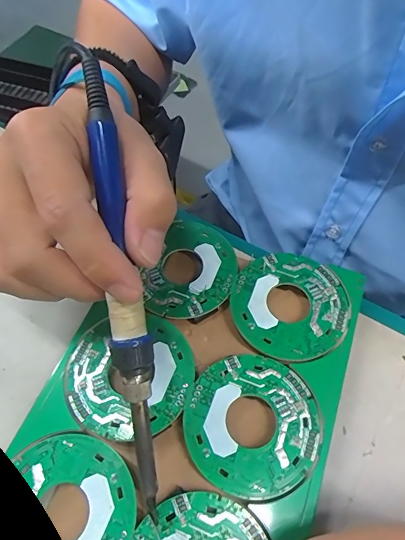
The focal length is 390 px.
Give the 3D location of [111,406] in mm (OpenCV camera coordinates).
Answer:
(-48, 72, 206)

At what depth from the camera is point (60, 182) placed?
0.510ft

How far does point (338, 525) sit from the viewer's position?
189 millimetres

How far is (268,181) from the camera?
34.4 cm

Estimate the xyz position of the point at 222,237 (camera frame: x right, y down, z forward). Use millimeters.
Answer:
(13, -21, 259)

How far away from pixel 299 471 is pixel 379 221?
7.54 inches

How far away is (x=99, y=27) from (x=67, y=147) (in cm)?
22.4

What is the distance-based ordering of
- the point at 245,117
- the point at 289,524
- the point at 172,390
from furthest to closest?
the point at 245,117 > the point at 172,390 > the point at 289,524

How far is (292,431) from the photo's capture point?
19.9 cm

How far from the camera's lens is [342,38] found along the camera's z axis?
0.223 metres

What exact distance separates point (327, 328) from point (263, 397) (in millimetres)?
56

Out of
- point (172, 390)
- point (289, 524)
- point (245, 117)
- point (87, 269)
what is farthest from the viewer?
point (245, 117)

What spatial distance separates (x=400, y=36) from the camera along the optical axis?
0.669 ft

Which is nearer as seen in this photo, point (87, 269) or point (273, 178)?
point (87, 269)

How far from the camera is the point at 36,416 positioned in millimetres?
204

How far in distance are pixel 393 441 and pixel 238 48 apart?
0.882 ft

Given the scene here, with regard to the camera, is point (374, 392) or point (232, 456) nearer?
point (232, 456)

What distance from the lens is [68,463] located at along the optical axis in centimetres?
19.3

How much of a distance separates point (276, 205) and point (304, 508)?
23.8 cm

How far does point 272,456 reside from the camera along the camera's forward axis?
19.4 cm

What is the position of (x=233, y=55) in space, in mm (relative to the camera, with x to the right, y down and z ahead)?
(22, -155, 281)

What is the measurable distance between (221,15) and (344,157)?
128 millimetres

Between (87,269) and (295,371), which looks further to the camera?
(295,371)
